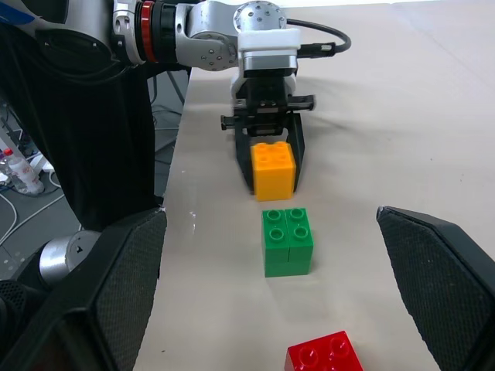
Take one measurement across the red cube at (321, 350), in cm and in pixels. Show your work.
Real size ≈ 3.1 cm
Endpoints: (287, 350), (354, 350)
Apparent size = 354 - 287 = 67 px
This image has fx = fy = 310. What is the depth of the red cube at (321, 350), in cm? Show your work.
Distance = focal length · real size / apparent size = 310 · 3.1 / 67 = 14.3 cm
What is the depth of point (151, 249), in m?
0.09
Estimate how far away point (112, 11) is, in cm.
28.0
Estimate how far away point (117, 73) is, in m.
0.32
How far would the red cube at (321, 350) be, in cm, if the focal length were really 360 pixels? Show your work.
Distance = focal length · real size / apparent size = 360 · 3.1 / 67 = 16.7 cm
